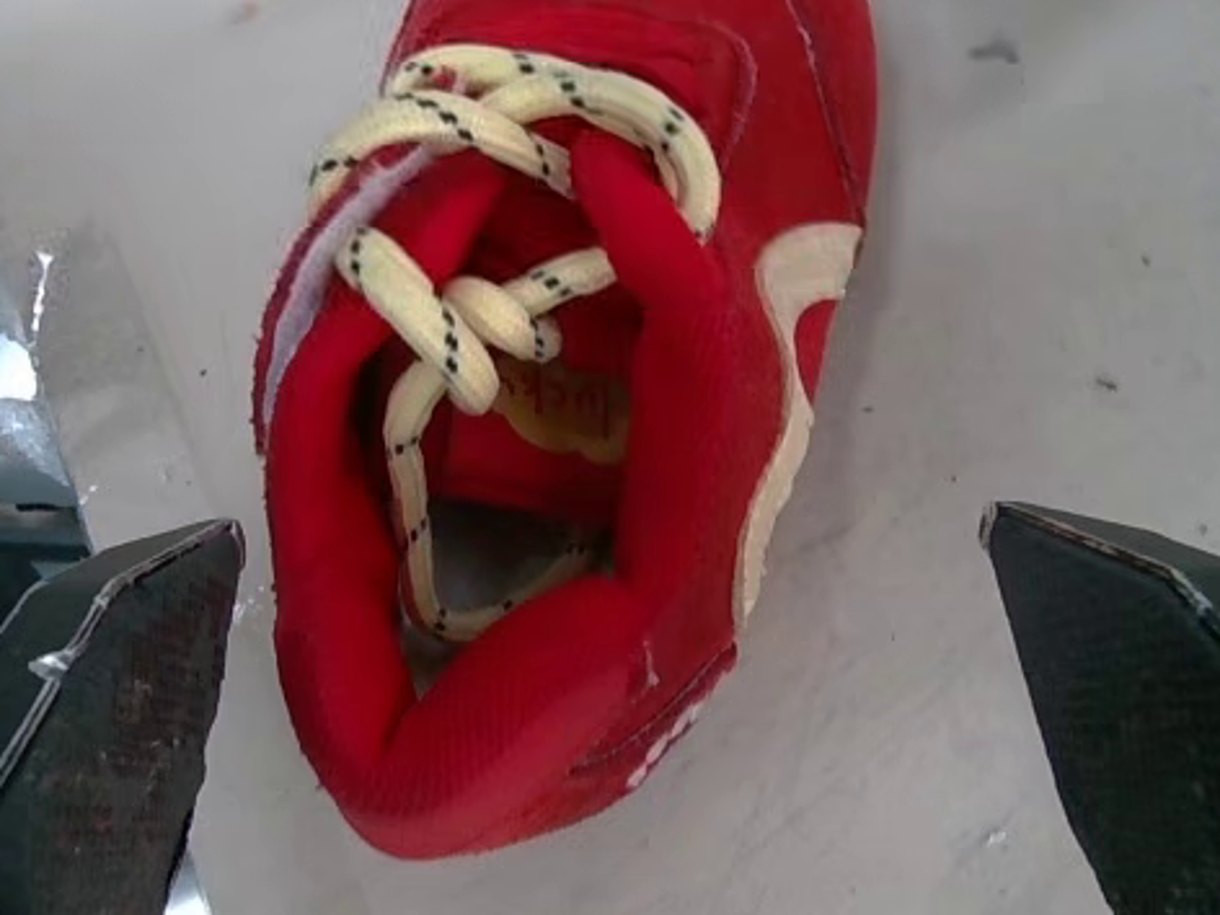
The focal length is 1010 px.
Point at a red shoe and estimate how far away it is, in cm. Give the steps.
Position in the image: (619, 135)
Edge pixels: (292, 253), (811, 420)
Apparent size = √((811 − 292)² + (420 − 253)²) = 545 px
True size ≈ 6.3 cm
Distance from the camera = focal length × true size / apparent size = 1010 × 6.3 / 545 = 11.7 cm
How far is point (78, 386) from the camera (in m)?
0.18
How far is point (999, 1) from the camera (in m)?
0.17
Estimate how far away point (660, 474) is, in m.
0.10
